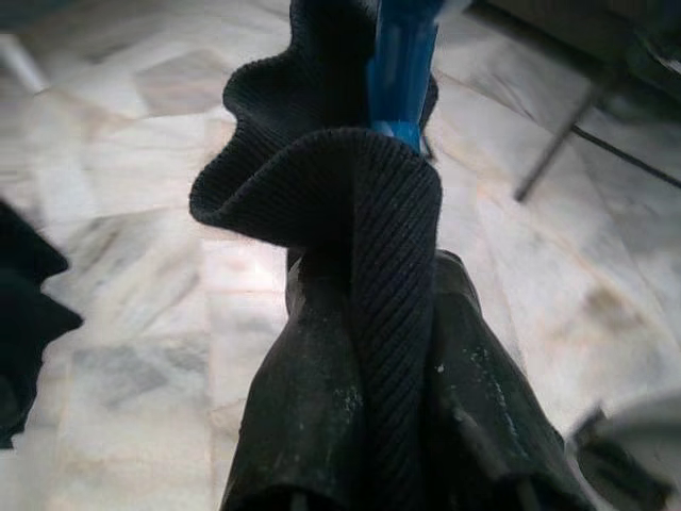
Which is the more distant of point column 309, row 217 and point column 120, row 286?
(A) point column 309, row 217
(B) point column 120, row 286
B
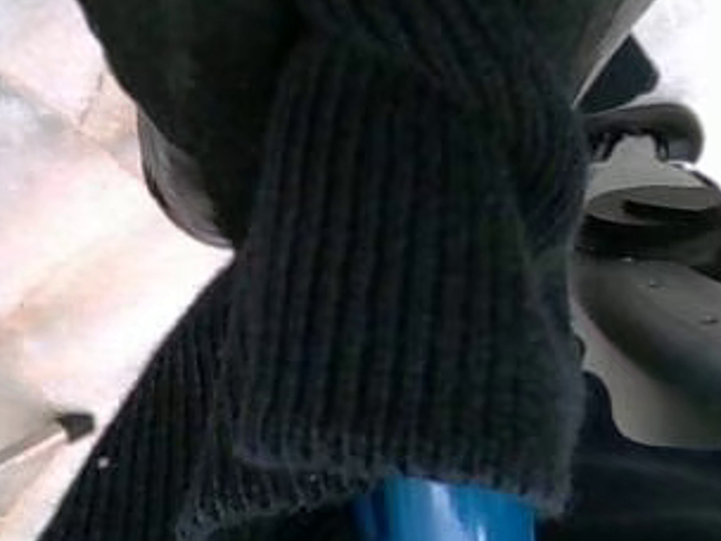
Which is the more distant of point column 496, row 506 and point column 48, row 41?
(A) point column 496, row 506
(B) point column 48, row 41
B
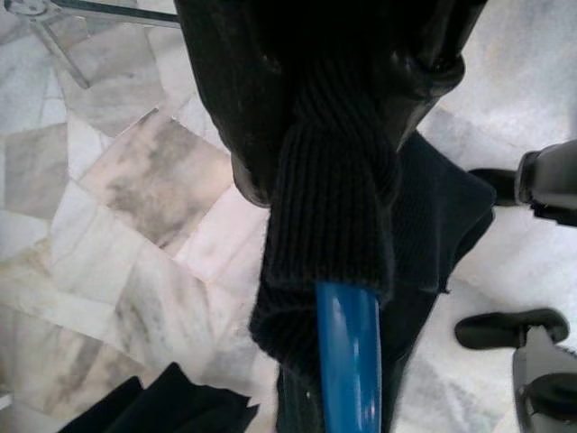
Which is the more distant of point column 22, row 155 and point column 467, row 110?
(A) point column 22, row 155
(B) point column 467, row 110
A
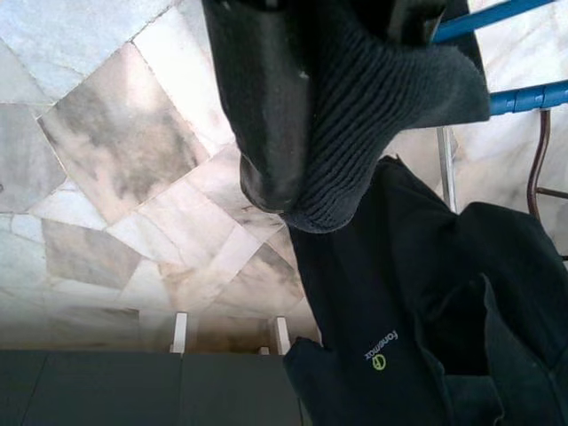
Which is the more distant of point column 98, row 160 and point column 543, row 272?
(A) point column 543, row 272
(B) point column 98, row 160
B
